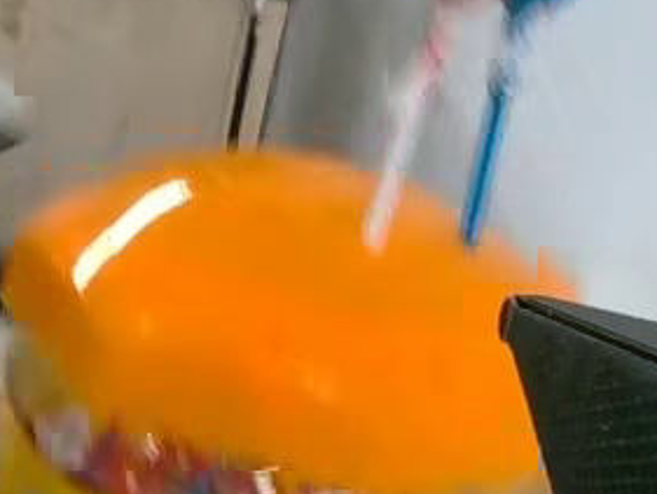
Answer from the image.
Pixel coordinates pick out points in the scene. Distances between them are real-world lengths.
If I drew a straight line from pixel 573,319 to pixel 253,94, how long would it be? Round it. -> 49in.
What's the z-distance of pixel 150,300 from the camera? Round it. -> 8in.
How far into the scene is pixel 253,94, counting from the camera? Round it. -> 52in.
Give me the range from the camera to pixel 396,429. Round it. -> 7in.
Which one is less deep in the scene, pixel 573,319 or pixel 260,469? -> Pixel 573,319.
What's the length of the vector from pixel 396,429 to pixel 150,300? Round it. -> 2in.
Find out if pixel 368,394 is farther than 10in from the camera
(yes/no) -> No.
